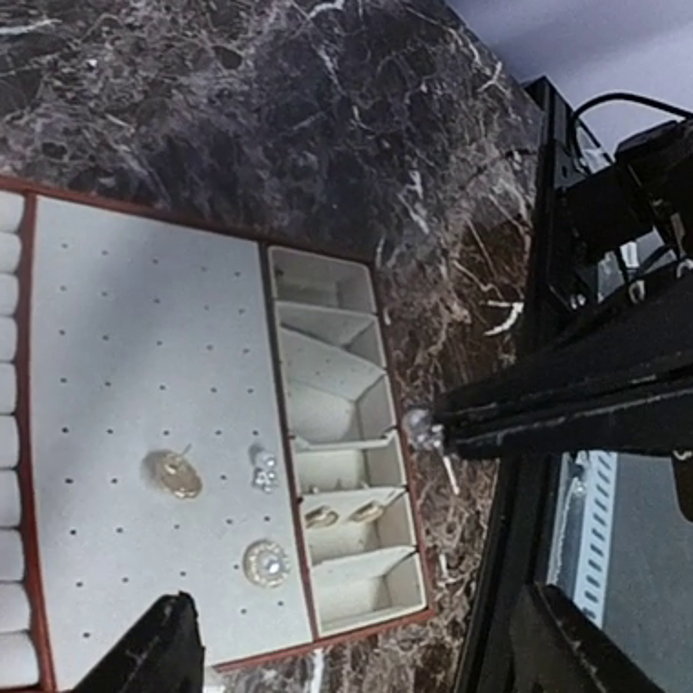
If the camera rolled a full turn around its lens axis, which side of the image would the mixed jewelry seen at (175, 476) be on, right or left? Answer: left
If the gripper shifted slightly left, as seen from its camera, would its distance to the mixed jewelry seen at (175, 476) become larger or smaller? Answer: smaller
